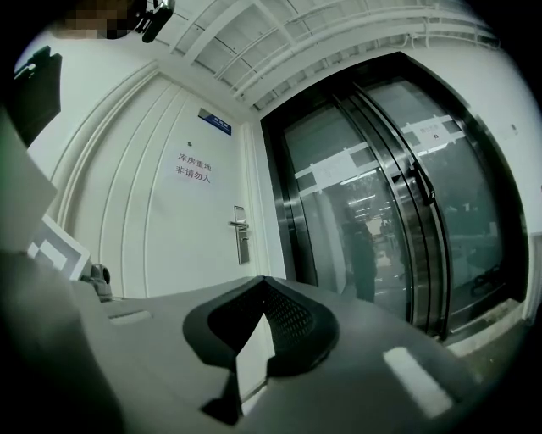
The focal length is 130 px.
- Which is closer to where the photo was taken from, point <246, 127> or point <252, 122>? Answer in a sentence.
- Of the two, point <246, 127> and point <252, 122>, the one nearest the camera is point <246, 127>.
- please estimate depth for point <166, 156>
Give it in inches. Answer in a sentence.
- The z-distance from the camera to point <166, 156> is 18.1in.
- Guess how far point <368, 116> is from the lens. Give it in inches. Answer in a sentence.
- As far as I can tell, point <368, 116> is 28.1in from the camera.
